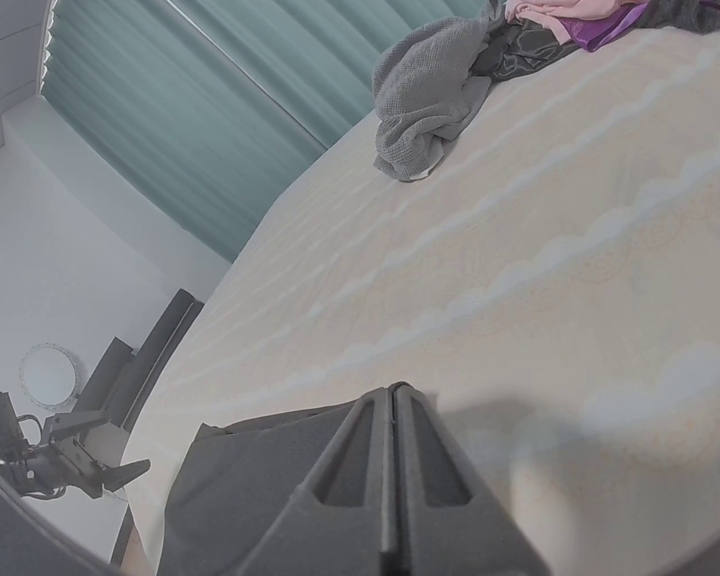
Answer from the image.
Prompt: farther from camera: point 619,115 or point 299,286?
Response: point 299,286

Prompt: Point 524,432 further away than point 206,209?
Response: no

Prompt: In the actual world, point 299,286 is how far from point 524,432, in metres?
Response: 0.32 m

Prompt: Distance of point 477,30 from the lens, in metres?
Response: 0.25 m

